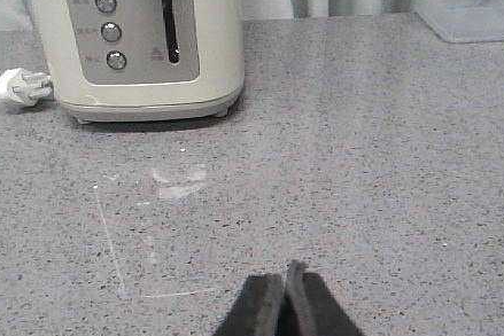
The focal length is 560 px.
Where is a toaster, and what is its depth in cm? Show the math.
Pixel: (137, 8)
Edges: (37, 26), (240, 26)
Size in pixels = 240 - 37 = 203 px
Physical size ≈ 14.3 cm
Depth = focal length × physical size / size in pixels = 560 × 14.3 / 203 = 39.4 cm
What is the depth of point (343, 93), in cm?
50.1
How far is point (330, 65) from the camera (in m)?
0.551
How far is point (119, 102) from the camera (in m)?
0.422
